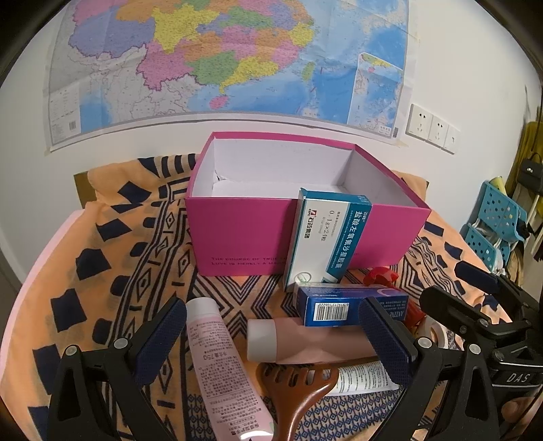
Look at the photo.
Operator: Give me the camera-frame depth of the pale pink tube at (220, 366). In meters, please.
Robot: Around 0.14 meters.
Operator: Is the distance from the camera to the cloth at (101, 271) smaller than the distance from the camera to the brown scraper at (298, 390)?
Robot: no
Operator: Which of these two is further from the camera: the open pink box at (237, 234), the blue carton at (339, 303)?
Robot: The more distant is the open pink box.
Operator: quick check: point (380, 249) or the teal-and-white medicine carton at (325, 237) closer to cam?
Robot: It looks like the teal-and-white medicine carton at (325, 237) is nearer.
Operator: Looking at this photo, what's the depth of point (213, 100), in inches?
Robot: 13 inches.
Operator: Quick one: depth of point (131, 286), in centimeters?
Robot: Roughly 20 centimeters from the viewpoint.
